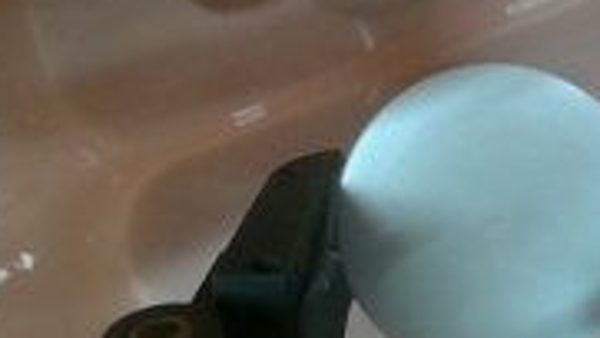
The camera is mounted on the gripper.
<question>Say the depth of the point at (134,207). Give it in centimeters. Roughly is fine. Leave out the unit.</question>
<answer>15</answer>
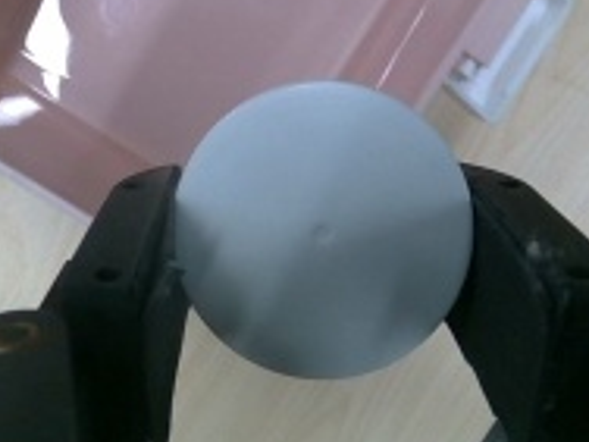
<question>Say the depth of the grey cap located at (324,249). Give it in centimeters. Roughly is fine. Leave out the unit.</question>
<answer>9</answer>
